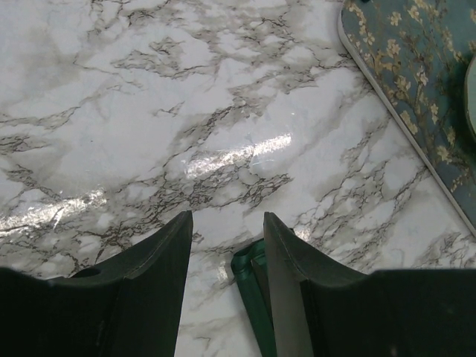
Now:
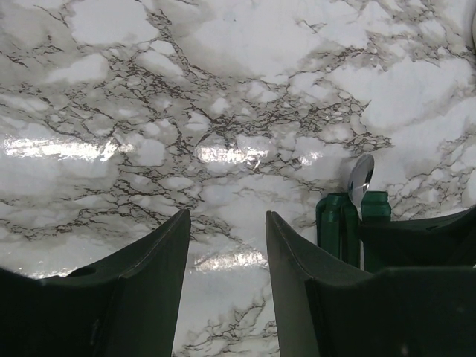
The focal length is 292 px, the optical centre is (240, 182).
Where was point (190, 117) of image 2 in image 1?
[80, 242]
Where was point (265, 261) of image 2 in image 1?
[197, 331]
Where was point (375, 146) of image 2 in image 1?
[273, 187]
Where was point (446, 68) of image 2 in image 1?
[325, 83]
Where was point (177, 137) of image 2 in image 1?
[74, 264]
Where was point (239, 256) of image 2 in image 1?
hidden
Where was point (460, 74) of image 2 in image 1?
[341, 83]
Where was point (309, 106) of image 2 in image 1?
[192, 183]
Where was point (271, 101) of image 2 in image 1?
[152, 195]
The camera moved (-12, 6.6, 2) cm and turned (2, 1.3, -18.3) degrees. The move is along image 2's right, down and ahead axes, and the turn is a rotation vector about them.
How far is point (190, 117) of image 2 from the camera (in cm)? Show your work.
In image 1: (80, 242)
Lens distortion: small
Without the rotation = (80, 242) rotated by (-2, -1.3, 18.3) degrees = (58, 198)
Shift in x = 58 − 190 = -132 px
Pixels from centre = 58 − 240 = -182 px
Depth = (focal length × move right − pixels from centre × move ahead) ÷ shift = (292 × (-12) − (-182) × 2) ÷ (-132) = (-3504 − (-364)) ÷ (-132) = -3140 ÷ (-132) = 23.8 cm
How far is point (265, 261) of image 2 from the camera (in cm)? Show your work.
In image 1: (197, 331)
Lens distortion: small
Without the rotation = (197, 331) rotated by (-2, -1.3, 18.3) degrees = (142, 322)
Shift in x = 142 − 265 = -123 px
Pixels from centre = 142 − 240 = -98 px
Depth = (focal length × move right − pixels from centre × move ahead) ÷ shift = (292 × (-12) − (-98) × 2) ÷ (-123) = (-3504 − (-196)) ÷ (-123) = -3308 ÷ (-123) = 26.9 cm
